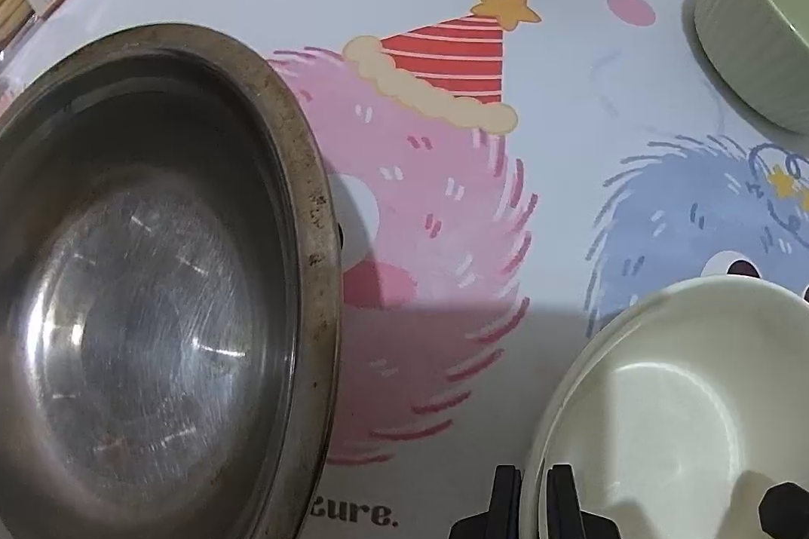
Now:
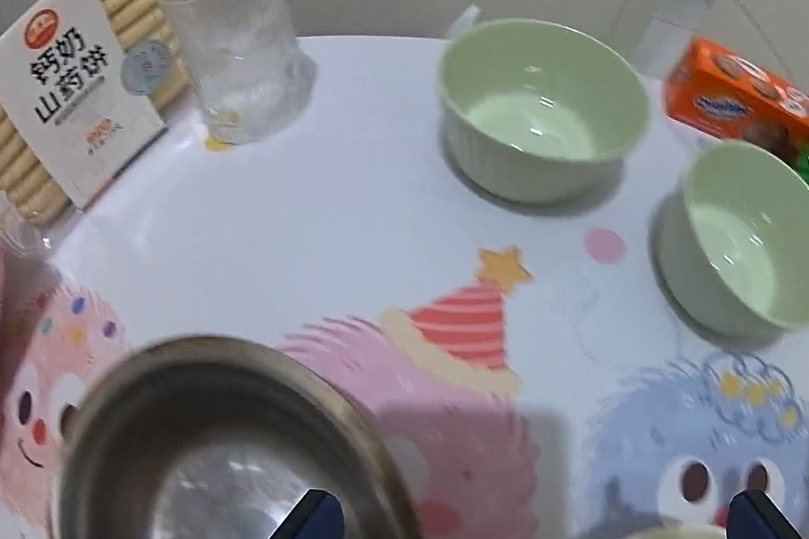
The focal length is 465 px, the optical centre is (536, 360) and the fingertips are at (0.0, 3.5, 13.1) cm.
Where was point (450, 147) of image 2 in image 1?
out of view
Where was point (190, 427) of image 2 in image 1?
[96, 168]
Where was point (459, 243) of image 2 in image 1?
out of view
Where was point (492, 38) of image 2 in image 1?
out of view
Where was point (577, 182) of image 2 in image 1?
out of view
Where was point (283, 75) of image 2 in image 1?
out of view
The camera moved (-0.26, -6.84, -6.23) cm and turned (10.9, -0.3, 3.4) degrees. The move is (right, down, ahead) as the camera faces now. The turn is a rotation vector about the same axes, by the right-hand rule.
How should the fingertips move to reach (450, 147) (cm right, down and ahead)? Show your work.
In image 1: out of view, so can't triangulate
Depth by eye ≈ 25.7 cm
Right of the camera ≈ -5.2 cm
Down from the camera ≈ -12.9 cm
Offset = (right, down, depth) − fingertips = (-5.2, -12.9, 25.7) − (0.0, 3.5, 13.1) = (-5.2, -16.4, 12.6) cm
Would closing now pinch that exact spot? no
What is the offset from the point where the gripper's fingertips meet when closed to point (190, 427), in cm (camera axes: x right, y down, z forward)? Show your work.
In image 1: (96, 168)
Lens distortion: too large to triangulate
Depth by eye ≈ 17.1 cm
Right of the camera ≈ -16.1 cm
Down from the camera ≈ 3.1 cm
Offset = (right, down, depth) − fingertips = (-16.1, 3.1, 17.1) − (0.0, 3.5, 13.1) = (-16.1, -0.4, 4.0) cm
Would closing now pinch that exact spot? no
